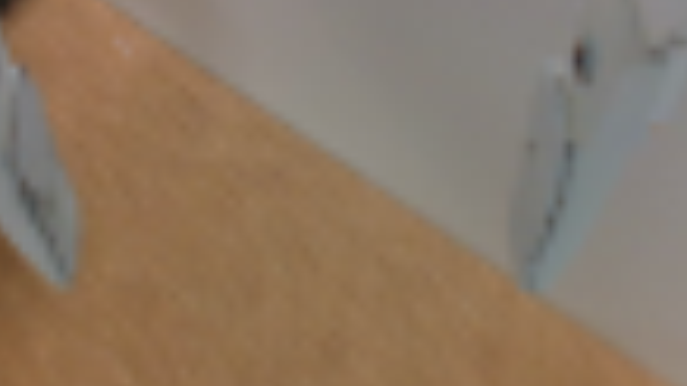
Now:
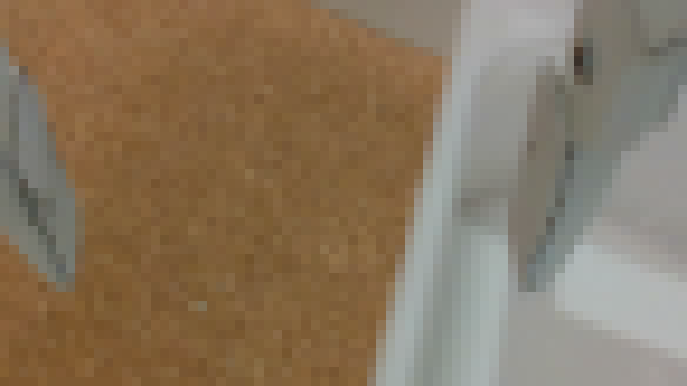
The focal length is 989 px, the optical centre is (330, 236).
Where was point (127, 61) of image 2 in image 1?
out of view
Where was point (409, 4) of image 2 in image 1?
out of view
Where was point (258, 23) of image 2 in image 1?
out of view
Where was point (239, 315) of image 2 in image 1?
out of view
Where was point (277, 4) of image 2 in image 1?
[620, 368]
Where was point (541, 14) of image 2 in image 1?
out of view
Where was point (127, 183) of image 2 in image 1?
out of view
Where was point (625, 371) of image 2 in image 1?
out of view
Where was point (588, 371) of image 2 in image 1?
out of view
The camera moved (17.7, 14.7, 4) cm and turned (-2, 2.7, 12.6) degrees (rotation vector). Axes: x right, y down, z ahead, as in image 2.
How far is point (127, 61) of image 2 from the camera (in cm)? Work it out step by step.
Same point in image 1: out of view, so can't triangulate
Depth ≈ 47.8 cm
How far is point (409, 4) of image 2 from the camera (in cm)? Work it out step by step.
Same point in image 1: out of view, so can't triangulate
Depth ≈ 55.2 cm
